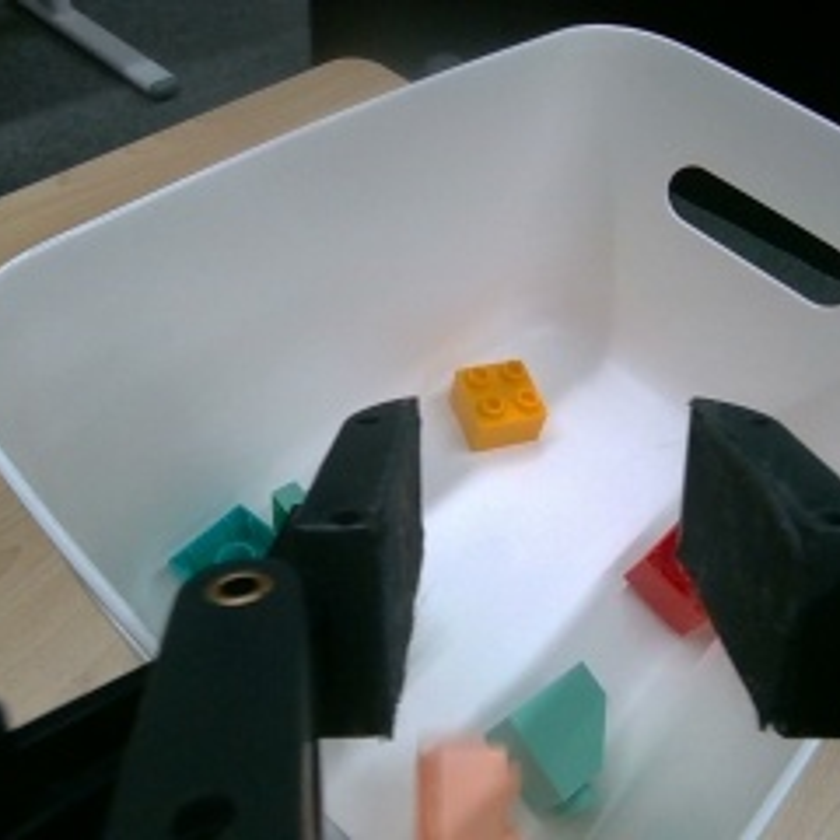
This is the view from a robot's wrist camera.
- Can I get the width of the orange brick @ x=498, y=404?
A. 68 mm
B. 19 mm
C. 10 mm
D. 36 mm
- D
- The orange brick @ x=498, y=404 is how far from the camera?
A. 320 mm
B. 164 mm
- A
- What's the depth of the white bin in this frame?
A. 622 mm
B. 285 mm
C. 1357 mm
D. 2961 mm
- B
